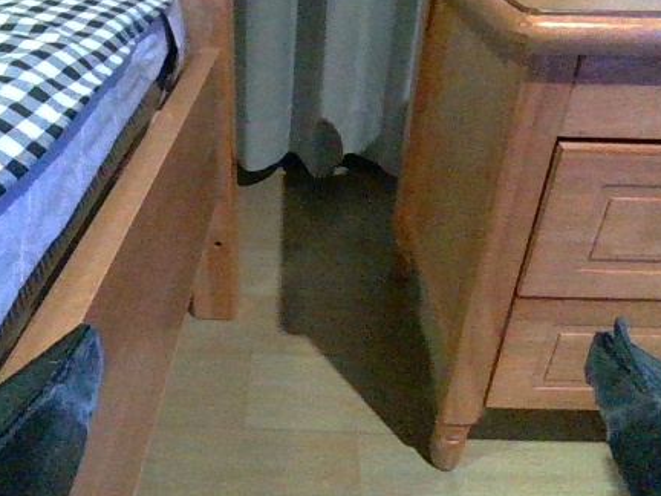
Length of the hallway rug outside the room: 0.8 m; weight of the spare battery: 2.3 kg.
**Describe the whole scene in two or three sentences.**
The view looks down at a narrow gap between a wooden bed on the left and a wooden cabinet with drawers on the right. A grey curtain hangs at the back, and a dark shadow falls across the light floor. Two dark gripper fingers show at the lower left and lower right edges.

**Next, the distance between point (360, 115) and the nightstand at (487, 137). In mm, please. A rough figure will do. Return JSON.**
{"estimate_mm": 624}

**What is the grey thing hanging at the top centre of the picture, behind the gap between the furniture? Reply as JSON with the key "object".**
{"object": "curtain"}

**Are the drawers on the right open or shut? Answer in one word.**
Shut

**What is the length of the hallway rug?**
The hallway rug is 0.8 m long.

